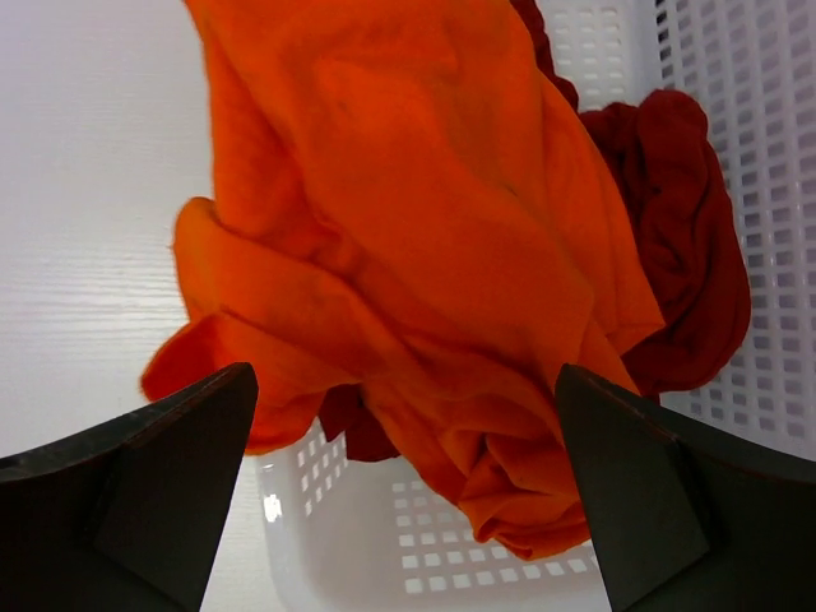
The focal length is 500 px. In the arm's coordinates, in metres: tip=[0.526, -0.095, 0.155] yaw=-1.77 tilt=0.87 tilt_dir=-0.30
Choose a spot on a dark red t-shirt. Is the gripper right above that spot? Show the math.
Dark red t-shirt: pixel (681, 242)
Where the gripper would land: (392, 360)
Offset right in the image ≈ 0.150 m
Offset up in the image ≈ 0.052 m
Image right, in the arm's axes = (cos(yaw), sin(yaw)) = (cos(-1.77), sin(-1.77)) = (-0.198, -0.980)
Image up, in the arm's axes = (-sin(yaw), cos(yaw)) = (0.980, -0.198)
Move = offset right · image right + offset up · image up = 0.150 · (-0.198, -0.980) + 0.052 · (0.980, -0.198) = (0.021, -0.157) m
Goal = tip + move = (0.526, -0.095) + (0.021, -0.157) = (0.547, -0.252) m
Length of the move = √(0.021² + (-0.157)²) = 0.158 m
Lined up (within 0.02 m)? 0.158 ≥ 0.02, so no
